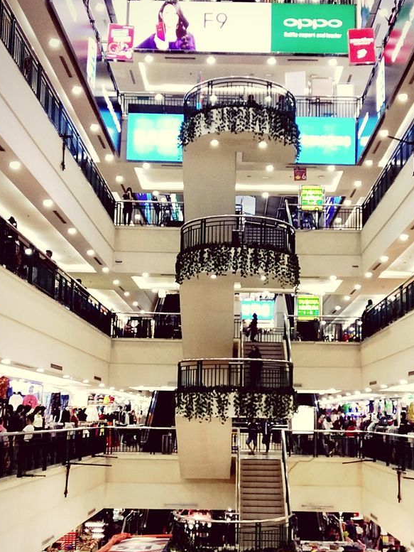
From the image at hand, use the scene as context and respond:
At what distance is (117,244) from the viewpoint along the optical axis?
23526 mm

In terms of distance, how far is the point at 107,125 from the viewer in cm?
2170

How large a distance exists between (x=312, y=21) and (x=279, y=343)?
11.7m

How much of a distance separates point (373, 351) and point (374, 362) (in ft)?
1.37

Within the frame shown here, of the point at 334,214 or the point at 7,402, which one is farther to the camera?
the point at 334,214

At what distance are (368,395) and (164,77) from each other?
15666mm

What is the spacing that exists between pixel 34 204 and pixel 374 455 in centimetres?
1144

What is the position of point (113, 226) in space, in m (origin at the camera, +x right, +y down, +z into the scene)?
(-3.28, -1.71, 23.41)

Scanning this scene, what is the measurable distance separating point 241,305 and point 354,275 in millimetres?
7074

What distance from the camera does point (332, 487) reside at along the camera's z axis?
64.3 ft

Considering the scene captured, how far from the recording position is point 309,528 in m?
23.4

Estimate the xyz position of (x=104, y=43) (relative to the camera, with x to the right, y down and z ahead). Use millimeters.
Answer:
(-3725, -8408, 24954)

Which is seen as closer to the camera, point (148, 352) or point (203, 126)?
point (203, 126)

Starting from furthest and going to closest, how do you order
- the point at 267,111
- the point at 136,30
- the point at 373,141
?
the point at 136,30 → the point at 373,141 → the point at 267,111

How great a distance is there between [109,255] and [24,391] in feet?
17.7

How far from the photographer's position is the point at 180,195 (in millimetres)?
26545

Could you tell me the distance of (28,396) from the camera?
19.3 m

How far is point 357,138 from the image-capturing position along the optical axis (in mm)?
22804

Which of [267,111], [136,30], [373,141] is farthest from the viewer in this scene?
[136,30]

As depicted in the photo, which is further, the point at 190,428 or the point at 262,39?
the point at 262,39

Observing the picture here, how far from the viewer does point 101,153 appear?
23.2 metres

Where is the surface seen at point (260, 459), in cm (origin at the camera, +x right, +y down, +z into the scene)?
(154, 531, 1844)

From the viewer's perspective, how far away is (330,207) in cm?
2424
